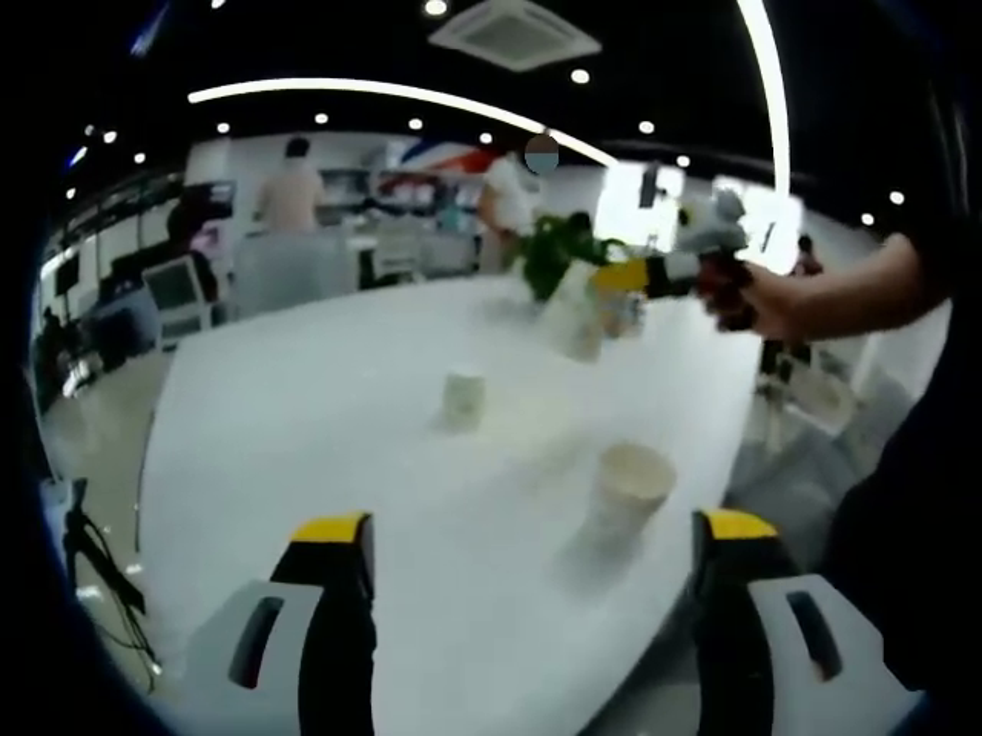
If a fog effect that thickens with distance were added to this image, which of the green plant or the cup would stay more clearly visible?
The cup.
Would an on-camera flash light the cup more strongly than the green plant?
Yes.
